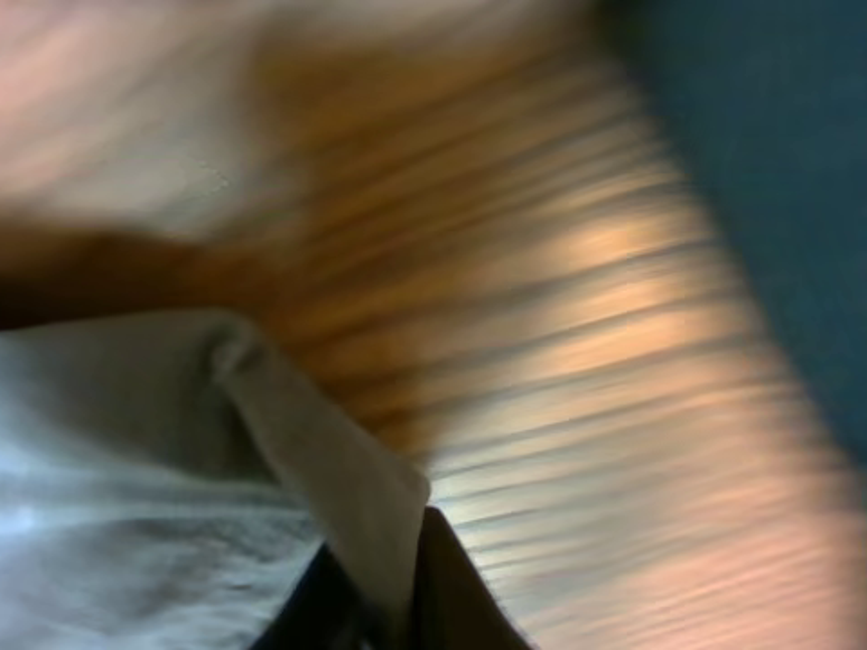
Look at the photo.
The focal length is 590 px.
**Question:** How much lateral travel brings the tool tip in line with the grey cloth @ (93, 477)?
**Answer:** Best guess: 5 cm left.

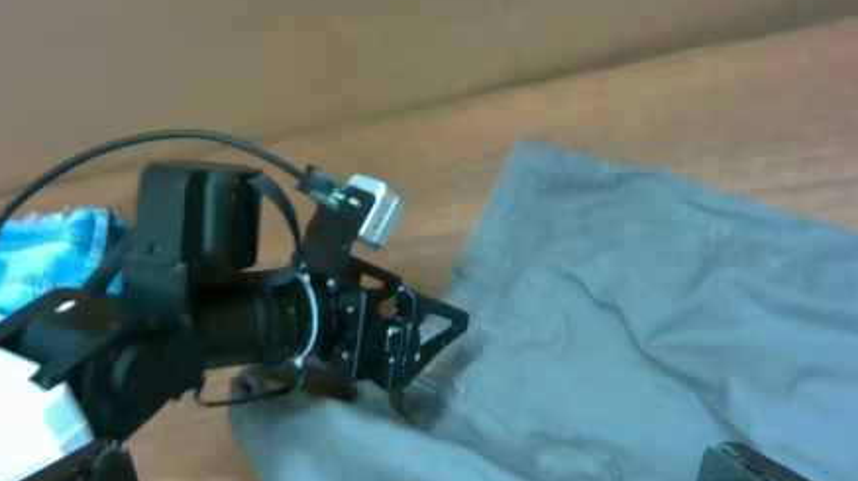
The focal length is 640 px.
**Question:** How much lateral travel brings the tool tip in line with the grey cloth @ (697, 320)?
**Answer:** Best guess: 21 cm right.

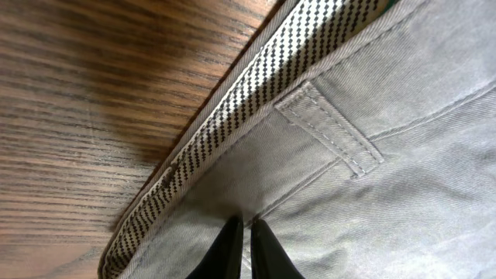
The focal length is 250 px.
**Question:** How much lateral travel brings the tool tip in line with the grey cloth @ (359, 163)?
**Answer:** Best guess: 4 cm right.

